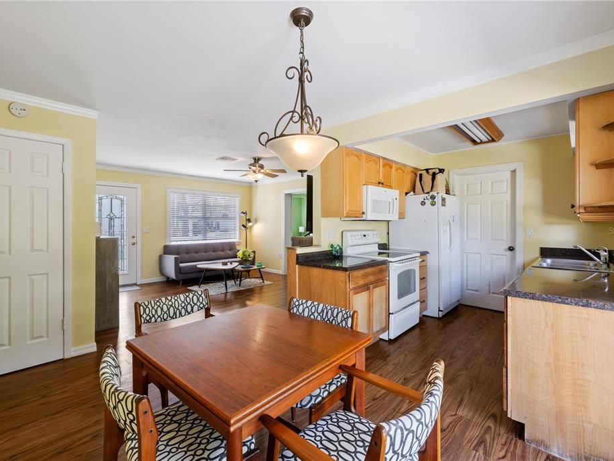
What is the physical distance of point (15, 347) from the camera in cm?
248

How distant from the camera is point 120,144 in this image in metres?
4.13

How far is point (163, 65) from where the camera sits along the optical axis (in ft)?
6.82

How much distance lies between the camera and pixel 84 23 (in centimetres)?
162

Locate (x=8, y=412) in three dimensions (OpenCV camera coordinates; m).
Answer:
(-2.04, 1.25, 1.95)

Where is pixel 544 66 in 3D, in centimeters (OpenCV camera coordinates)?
(155, -107, 194)

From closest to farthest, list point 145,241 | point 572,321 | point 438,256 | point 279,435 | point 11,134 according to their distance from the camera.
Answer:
1. point 279,435
2. point 572,321
3. point 11,134
4. point 438,256
5. point 145,241

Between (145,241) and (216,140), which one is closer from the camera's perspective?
(216,140)

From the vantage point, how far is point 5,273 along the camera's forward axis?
243 cm

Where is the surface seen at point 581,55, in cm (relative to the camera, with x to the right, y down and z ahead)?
(168, -107, 182)

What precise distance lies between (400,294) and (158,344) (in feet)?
8.61

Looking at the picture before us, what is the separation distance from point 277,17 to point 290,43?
0.79ft

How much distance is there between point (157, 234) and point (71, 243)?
3762 millimetres

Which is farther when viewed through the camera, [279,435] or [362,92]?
[362,92]

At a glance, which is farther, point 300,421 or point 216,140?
point 216,140

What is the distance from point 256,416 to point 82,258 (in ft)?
9.20

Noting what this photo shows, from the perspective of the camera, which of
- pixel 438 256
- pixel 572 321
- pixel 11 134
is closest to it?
pixel 572 321

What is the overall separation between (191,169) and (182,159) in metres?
0.94

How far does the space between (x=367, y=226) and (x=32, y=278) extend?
365 centimetres

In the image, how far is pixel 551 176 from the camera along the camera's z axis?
3.73 metres

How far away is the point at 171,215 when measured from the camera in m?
6.54

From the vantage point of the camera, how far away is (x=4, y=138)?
242 centimetres

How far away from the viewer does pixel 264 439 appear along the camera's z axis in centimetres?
175
